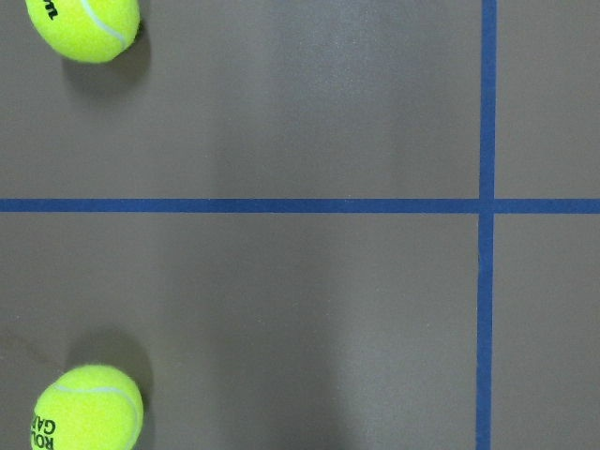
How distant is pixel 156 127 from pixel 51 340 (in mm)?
181

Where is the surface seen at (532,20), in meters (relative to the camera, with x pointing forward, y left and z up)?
(0.295, -0.158, 0.139)

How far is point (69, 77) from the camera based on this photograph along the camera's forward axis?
32.4cm

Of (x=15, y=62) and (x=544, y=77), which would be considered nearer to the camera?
(x=544, y=77)

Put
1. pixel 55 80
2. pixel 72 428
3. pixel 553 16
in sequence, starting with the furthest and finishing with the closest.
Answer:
pixel 55 80 → pixel 553 16 → pixel 72 428

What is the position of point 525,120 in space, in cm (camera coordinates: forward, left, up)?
(29.6, -15.4, 7.1)

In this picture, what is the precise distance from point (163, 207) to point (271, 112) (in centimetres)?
10.6

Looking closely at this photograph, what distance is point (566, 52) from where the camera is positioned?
0.961 feet

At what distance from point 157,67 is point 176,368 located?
223 millimetres

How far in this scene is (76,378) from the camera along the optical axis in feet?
0.92

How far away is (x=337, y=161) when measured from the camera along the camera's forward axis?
12.12 inches

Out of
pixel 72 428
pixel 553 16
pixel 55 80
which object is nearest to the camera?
pixel 72 428

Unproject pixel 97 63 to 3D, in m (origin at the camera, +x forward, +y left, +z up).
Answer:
(0.322, 0.151, 0.120)

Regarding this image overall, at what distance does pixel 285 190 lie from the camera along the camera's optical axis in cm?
31.2

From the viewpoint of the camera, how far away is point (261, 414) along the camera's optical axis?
0.32 meters

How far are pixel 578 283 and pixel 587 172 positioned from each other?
0.248ft

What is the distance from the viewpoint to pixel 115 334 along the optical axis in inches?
12.75

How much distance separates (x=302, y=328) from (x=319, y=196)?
0.315ft

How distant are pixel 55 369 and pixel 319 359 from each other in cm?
20.1

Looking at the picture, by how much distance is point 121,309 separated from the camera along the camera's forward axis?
323mm

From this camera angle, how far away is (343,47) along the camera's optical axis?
1.005ft

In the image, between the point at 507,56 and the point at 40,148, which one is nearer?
the point at 507,56
